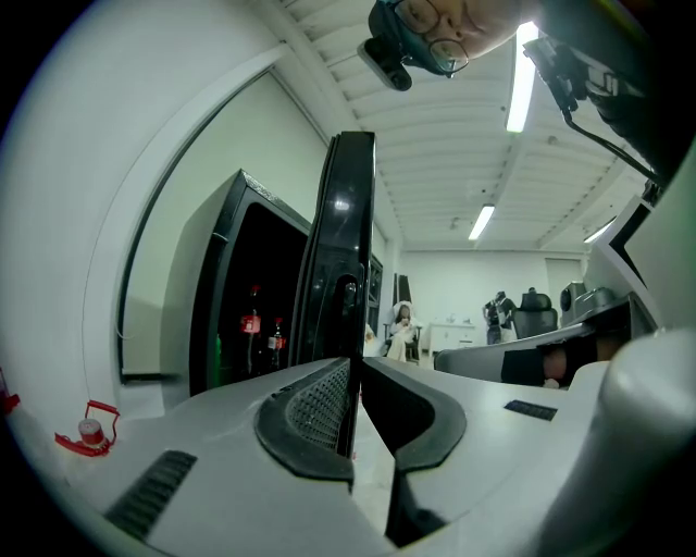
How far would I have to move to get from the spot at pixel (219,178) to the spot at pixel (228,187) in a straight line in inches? Close to 33.0 inches.
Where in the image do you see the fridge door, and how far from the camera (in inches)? (338,238), 4.7 inches
